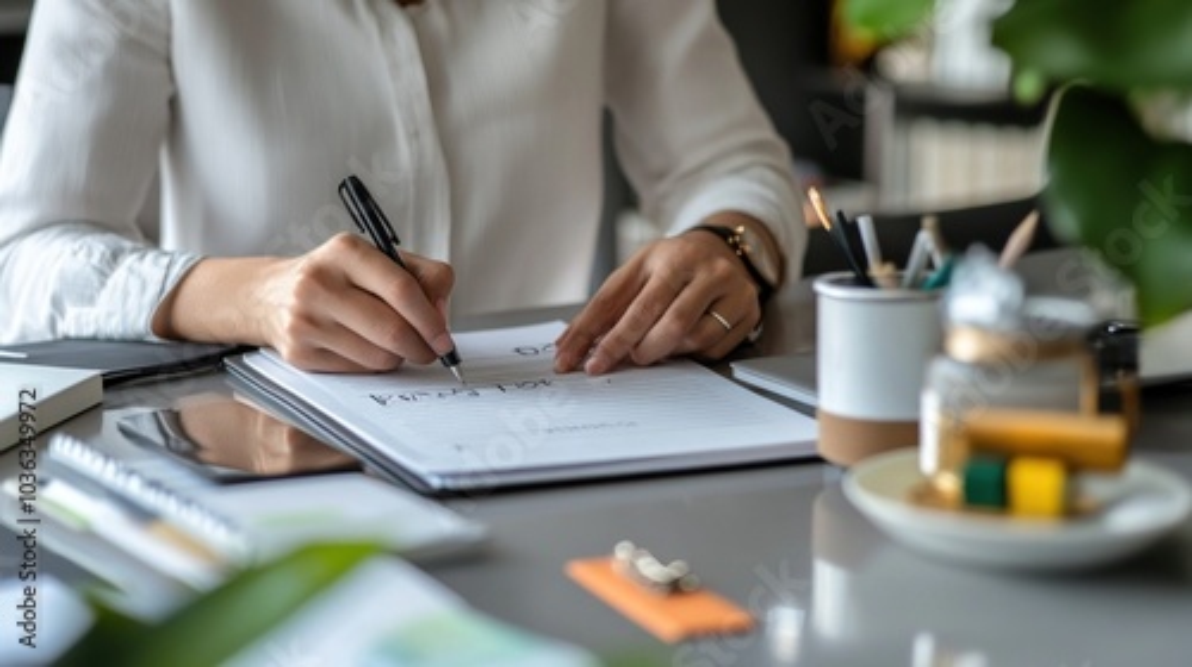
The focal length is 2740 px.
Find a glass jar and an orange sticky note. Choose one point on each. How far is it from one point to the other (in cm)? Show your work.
Glass jar: pixel (1004, 379), depth ≈ 118.5 cm
Orange sticky note: pixel (659, 606), depth ≈ 118.3 cm
Offset in the image plane ≈ 17.9 cm
Depth offset = 118.5 − 118.3 = 0.2 cm
Straight-line distance = √(offset in the image plane² + depth offset²) = √(17.9² + 0.2²) = 17.9 cm
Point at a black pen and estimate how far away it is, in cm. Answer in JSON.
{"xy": [382, 239], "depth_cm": 157.7}
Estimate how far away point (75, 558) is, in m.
1.26
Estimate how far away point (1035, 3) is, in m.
0.97
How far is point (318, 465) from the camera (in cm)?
136.2
